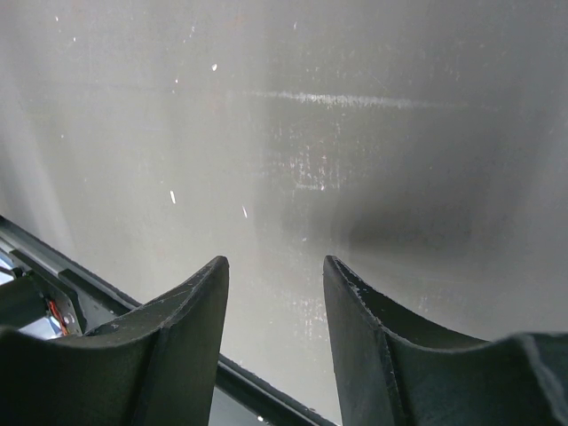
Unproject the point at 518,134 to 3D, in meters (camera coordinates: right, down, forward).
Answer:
(0.069, -0.024, 0.101)

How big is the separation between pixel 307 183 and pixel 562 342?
0.124m

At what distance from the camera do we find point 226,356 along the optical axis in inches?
9.89

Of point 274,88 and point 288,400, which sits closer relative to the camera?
point 274,88

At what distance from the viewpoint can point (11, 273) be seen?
518 mm

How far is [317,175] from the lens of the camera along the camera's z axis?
0.489 feet

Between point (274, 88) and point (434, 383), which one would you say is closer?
point (434, 383)

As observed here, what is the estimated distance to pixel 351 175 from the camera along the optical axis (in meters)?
0.139

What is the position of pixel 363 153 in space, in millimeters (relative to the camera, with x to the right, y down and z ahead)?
(30, -24, 133)

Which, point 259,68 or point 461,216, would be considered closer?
point 461,216

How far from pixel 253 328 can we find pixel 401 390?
0.171m

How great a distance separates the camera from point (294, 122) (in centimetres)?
14.7

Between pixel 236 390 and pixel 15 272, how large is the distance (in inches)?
16.96

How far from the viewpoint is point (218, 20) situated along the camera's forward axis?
152mm

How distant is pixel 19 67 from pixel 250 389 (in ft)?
1.062

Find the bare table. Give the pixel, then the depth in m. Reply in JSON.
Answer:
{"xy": [275, 275], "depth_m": 0.188}

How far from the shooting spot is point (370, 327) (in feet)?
0.254

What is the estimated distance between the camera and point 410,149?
122mm
